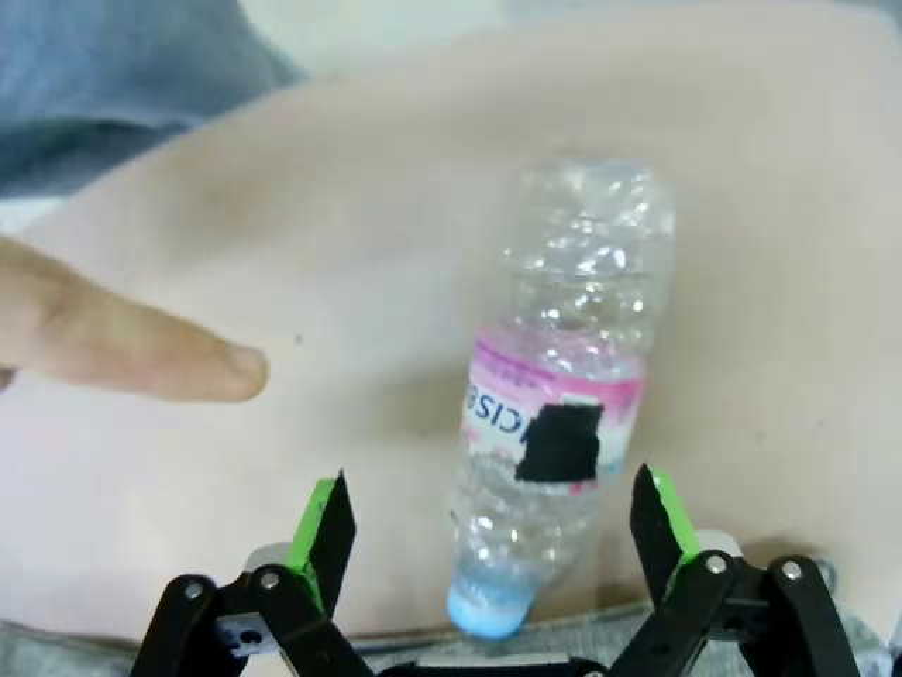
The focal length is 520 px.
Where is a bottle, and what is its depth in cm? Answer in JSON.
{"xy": [563, 436], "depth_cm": 13.6}
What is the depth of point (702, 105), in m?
0.161
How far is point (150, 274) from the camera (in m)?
0.195
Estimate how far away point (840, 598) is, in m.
0.203
